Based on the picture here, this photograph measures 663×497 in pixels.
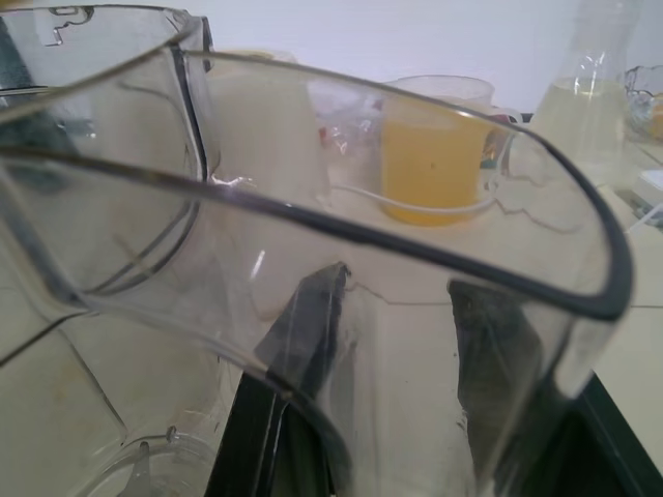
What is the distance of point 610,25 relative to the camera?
0.342m

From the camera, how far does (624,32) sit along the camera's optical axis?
345 mm

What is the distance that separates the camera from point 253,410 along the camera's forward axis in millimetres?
62

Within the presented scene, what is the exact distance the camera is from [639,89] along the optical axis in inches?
18.84

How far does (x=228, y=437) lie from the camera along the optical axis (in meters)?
0.059

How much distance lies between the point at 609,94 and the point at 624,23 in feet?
0.186

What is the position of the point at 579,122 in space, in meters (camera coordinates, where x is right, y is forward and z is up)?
(0.238, 0.380, 0.118)

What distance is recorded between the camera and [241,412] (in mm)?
62

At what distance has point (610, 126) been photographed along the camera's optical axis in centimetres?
37.9

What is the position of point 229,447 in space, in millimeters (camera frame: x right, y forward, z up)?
(-14, 57, -28)

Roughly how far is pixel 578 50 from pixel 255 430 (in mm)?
427

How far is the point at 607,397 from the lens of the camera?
6.7 centimetres

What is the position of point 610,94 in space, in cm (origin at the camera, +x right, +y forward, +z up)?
(25.8, 36.7, 13.9)

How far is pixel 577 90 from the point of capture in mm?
367
